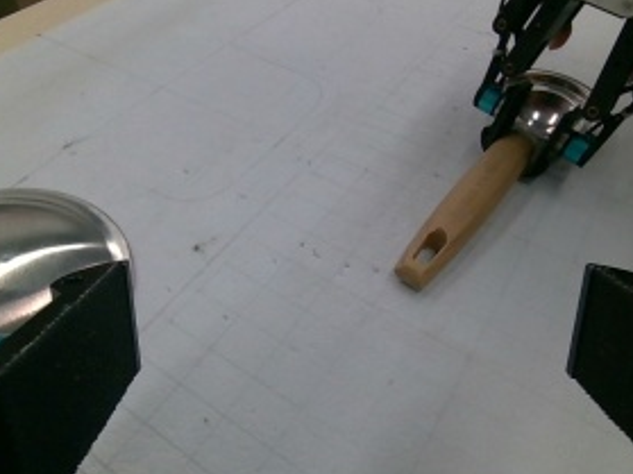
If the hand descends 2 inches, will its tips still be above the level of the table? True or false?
true
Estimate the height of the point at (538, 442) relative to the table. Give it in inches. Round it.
~0 inches
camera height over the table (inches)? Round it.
~8 inches
